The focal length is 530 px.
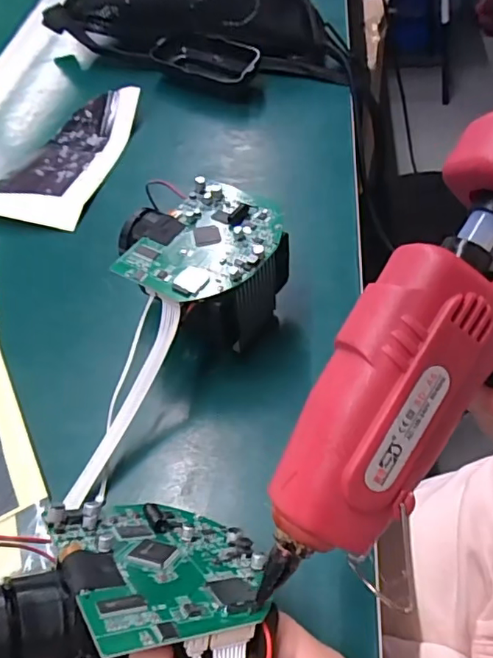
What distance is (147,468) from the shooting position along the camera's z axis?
28.7cm

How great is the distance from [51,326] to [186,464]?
0.467 ft

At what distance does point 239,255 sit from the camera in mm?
289

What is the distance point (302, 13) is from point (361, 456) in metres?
0.52

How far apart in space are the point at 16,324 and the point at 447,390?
0.973 feet

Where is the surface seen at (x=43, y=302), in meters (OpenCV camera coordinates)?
(-0.141, -0.017, 0.374)

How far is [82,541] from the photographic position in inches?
7.61

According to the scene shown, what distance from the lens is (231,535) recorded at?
0.21m

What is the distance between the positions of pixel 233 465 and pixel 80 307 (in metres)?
0.16

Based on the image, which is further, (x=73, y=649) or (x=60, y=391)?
(x=60, y=391)

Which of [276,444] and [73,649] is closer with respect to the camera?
[73,649]

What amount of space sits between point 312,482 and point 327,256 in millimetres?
251

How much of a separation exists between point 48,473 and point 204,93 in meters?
0.40

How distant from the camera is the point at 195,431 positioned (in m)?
0.30

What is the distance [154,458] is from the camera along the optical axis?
0.29 meters

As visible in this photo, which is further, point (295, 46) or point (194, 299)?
point (295, 46)

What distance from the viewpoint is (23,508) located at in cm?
27.1

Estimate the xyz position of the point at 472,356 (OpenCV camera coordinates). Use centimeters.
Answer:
(6.7, 0.9, 15.6)

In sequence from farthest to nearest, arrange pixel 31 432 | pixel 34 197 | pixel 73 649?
1. pixel 34 197
2. pixel 31 432
3. pixel 73 649

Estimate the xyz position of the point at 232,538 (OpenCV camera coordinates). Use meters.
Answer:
(-0.005, 0.084, 0.206)

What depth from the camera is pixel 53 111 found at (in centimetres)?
53.3

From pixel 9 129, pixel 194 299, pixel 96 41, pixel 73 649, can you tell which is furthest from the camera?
pixel 96 41

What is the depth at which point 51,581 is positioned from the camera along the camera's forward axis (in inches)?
6.91
